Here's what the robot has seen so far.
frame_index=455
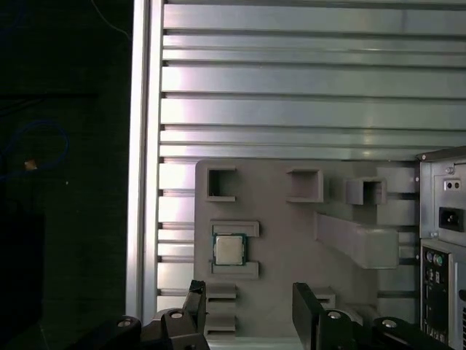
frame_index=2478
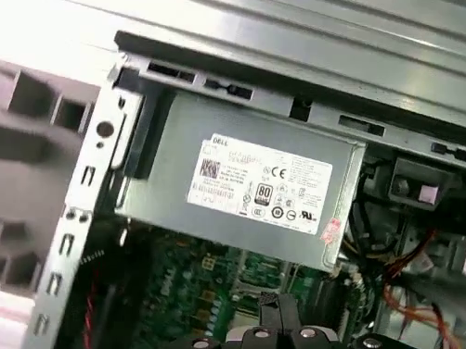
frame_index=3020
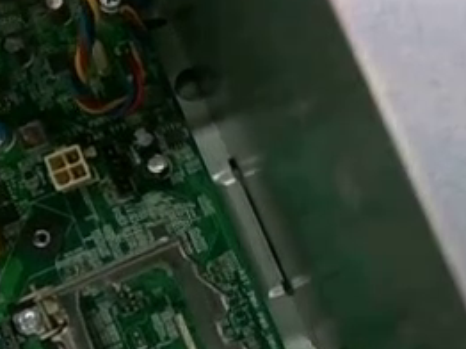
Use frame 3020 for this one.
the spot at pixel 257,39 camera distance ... 10.6 centimetres.
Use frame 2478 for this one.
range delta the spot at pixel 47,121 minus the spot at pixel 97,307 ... 16.4 centimetres.
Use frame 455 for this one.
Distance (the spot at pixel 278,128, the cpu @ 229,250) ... 15.8 centimetres.
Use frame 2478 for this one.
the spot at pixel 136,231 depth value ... 33.0 centimetres.
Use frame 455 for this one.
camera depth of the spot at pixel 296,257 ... 34.2 centimetres.
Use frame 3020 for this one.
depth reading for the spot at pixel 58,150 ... 19.9 centimetres.
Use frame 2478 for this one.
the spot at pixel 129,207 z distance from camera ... 21.7 centimetres.
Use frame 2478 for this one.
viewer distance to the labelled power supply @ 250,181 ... 21.5 centimetres.
